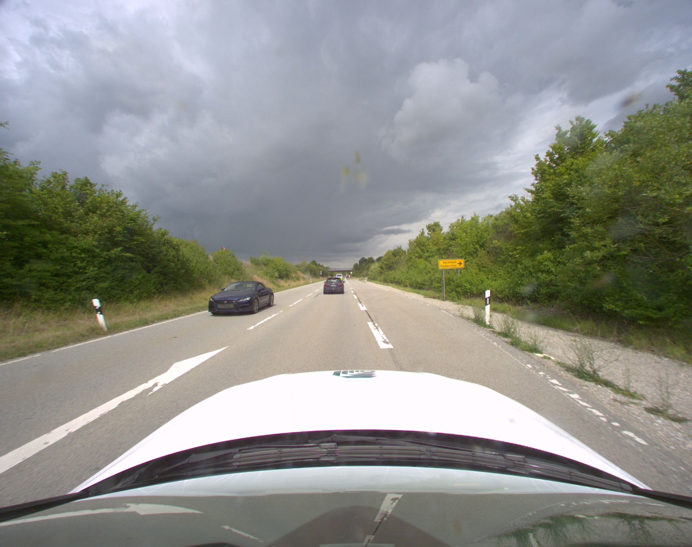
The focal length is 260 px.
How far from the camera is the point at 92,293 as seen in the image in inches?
443

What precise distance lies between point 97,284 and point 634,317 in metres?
19.3

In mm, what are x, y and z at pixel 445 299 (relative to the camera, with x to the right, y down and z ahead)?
(6210, 1755, 16993)

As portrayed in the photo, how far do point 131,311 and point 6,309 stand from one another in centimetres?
378

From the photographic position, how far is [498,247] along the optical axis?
16.8 m

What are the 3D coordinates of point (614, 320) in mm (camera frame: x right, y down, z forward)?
(7287, 1327, 7163)

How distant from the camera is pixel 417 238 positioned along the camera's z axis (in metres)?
43.2

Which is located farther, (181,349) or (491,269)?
(491,269)

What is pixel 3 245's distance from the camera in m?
8.66

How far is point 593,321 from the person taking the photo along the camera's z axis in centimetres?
750

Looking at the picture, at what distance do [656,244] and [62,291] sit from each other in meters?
20.0

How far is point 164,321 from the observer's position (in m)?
9.64

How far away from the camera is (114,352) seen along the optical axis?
5591 millimetres

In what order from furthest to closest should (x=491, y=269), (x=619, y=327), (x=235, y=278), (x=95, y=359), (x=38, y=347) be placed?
(x=235, y=278)
(x=491, y=269)
(x=619, y=327)
(x=38, y=347)
(x=95, y=359)

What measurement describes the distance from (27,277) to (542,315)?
1873 centimetres

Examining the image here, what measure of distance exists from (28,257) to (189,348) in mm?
9850

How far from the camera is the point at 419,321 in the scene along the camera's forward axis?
837cm

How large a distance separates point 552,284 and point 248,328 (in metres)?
11.6

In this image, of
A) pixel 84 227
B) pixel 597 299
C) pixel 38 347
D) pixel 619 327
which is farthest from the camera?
pixel 84 227

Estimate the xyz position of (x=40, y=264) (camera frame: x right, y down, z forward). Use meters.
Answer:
(-11.85, -0.30, 9.88)

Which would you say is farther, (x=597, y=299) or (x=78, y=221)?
(x=78, y=221)

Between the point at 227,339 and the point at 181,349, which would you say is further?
the point at 227,339

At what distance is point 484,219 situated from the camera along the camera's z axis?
67.8ft
